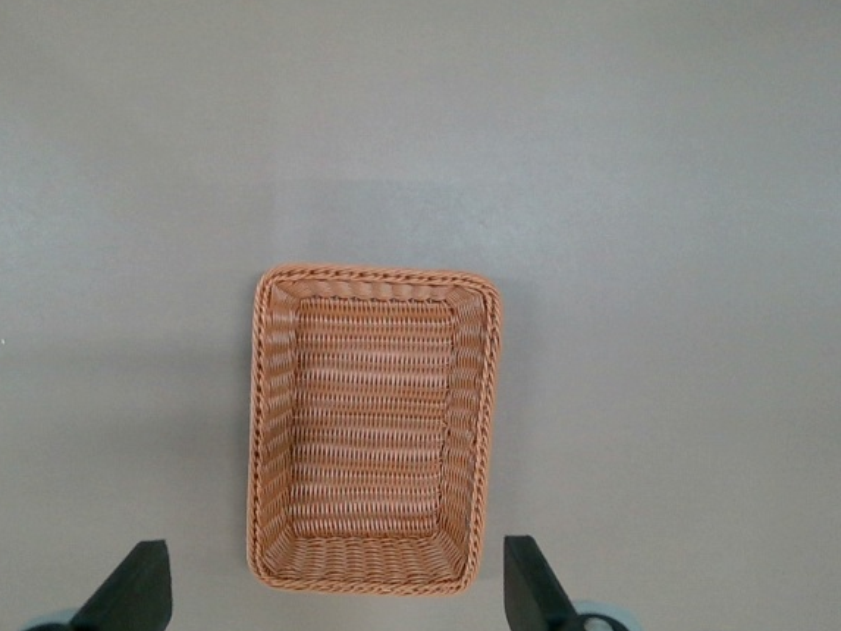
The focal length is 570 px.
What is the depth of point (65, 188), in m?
0.60
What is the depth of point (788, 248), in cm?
60.6
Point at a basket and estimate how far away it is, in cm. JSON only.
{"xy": [376, 360], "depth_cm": 62.0}
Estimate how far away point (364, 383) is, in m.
0.62
